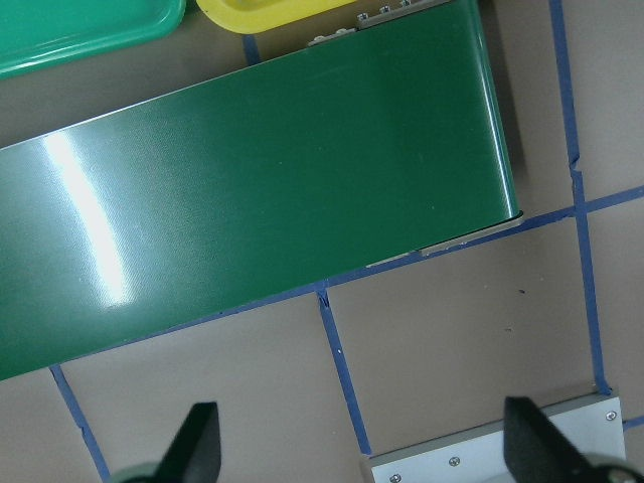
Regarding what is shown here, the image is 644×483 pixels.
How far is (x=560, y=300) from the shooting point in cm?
43.2

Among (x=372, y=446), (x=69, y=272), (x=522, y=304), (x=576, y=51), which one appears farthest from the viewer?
(x=372, y=446)

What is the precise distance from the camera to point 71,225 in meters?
0.314

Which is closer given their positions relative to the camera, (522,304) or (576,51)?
(576,51)

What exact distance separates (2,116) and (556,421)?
1.826ft

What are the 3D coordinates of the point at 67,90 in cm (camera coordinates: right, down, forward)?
(-19.5, -11.5, 35.5)

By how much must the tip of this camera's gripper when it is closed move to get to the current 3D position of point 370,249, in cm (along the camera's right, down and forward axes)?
(2.1, -5.2, 16.9)

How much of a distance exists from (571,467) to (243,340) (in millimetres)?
338

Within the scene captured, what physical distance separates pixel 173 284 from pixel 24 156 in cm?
12.5

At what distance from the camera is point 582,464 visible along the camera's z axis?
11.0 cm

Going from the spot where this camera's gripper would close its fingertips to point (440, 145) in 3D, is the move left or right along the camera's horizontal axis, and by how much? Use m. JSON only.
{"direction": "right", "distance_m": 0.066}

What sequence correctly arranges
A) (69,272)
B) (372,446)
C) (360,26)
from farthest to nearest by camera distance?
(372,446), (69,272), (360,26)

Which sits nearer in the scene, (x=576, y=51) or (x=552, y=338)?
(x=576, y=51)

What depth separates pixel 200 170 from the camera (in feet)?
1.017

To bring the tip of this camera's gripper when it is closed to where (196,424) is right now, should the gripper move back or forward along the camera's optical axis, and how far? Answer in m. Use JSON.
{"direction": "back", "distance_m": 0.030}

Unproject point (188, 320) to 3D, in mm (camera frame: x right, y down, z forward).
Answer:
(-96, 56, 333)

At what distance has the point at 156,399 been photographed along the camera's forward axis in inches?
16.86

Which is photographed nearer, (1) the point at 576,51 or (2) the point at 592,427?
(1) the point at 576,51

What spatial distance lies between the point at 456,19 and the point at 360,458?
0.394m

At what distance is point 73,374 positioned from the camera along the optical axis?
415mm

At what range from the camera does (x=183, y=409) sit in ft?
1.420

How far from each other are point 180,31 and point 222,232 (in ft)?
0.520

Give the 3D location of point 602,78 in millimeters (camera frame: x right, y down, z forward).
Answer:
(227, -133, 380)

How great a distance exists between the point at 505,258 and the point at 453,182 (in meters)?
0.131

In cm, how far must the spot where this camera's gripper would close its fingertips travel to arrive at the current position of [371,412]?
30.9

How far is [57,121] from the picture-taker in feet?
1.183

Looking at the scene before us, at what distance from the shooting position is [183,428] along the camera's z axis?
0.423ft
